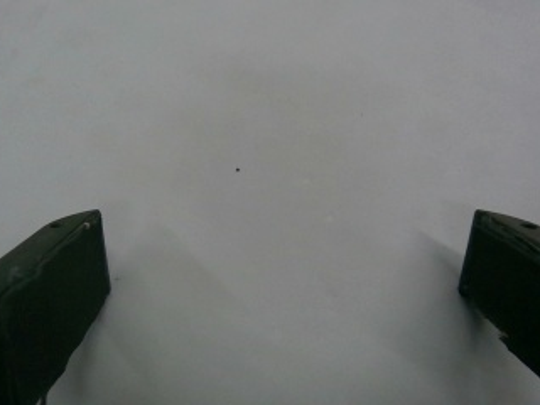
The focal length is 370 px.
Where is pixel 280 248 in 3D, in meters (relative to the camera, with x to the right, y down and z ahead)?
(0.003, 0.013, 0.102)

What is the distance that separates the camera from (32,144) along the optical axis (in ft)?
0.372

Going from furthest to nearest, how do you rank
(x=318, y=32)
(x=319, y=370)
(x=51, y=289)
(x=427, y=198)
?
(x=318, y=32), (x=427, y=198), (x=319, y=370), (x=51, y=289)

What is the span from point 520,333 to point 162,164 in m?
0.097

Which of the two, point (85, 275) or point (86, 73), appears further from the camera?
point (86, 73)

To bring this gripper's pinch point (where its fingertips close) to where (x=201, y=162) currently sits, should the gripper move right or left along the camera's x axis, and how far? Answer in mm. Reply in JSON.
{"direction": "left", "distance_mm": 24}

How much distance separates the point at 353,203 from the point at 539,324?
5.2 centimetres

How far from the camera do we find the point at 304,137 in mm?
118

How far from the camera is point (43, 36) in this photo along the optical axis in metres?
0.135

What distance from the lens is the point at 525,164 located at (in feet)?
0.383

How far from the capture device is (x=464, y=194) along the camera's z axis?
0.111 meters

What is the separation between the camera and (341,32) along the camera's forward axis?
14.0cm

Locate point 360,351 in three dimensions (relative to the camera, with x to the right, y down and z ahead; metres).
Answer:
(0.022, 0.037, 0.091)

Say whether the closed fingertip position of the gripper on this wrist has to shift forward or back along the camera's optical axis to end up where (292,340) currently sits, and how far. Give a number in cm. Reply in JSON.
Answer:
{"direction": "back", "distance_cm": 2.1}

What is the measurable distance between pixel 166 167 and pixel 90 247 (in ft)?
0.135

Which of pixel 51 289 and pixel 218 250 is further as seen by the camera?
pixel 218 250

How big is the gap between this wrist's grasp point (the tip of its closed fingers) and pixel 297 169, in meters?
0.017

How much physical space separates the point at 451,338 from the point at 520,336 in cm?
2.3

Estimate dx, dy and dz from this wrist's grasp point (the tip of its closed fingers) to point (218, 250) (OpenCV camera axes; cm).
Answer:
(-1.7, 0.7, -1.2)

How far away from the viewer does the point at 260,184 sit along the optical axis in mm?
110

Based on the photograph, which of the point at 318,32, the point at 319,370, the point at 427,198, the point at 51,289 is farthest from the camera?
the point at 318,32

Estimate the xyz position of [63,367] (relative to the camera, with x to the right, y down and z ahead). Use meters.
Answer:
(-0.039, 0.031, 0.066)

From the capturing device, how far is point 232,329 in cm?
9.2

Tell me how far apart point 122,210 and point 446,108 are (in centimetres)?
10.9

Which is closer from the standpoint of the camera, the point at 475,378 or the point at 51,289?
the point at 51,289

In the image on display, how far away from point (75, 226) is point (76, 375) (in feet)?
0.128

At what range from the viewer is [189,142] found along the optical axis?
4.56 inches
